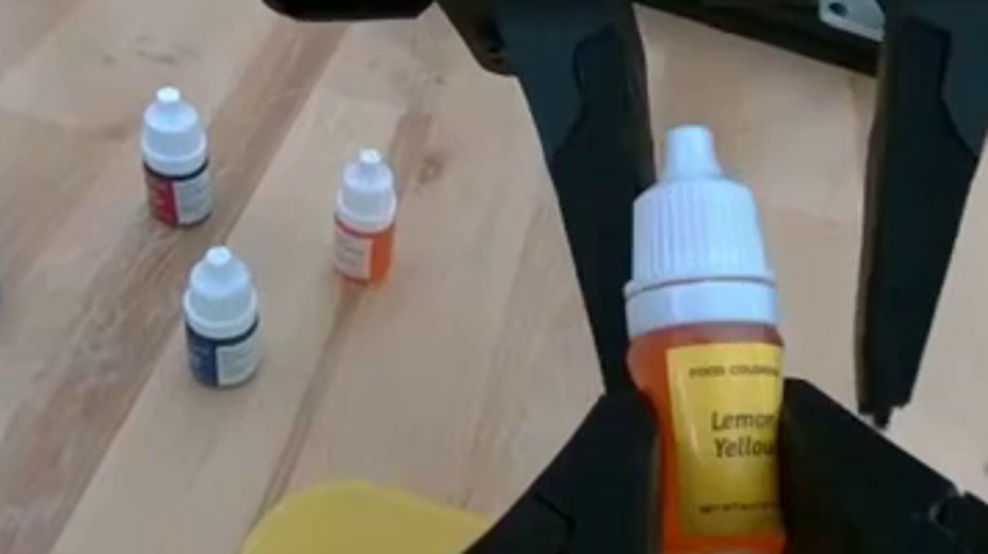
Tell me the distance from the camera to the small orange-labelled food coloring bottle @ x=704, y=303. Use centimetres. Answer in a sentence.

The camera is 10.0 centimeters from the small orange-labelled food coloring bottle @ x=704, y=303.

open gripper how much for the small orange-labelled food coloring bottle @ x=704, y=303, in centimetres? Answer in a sentence.

I'd say 1.7 centimeters.

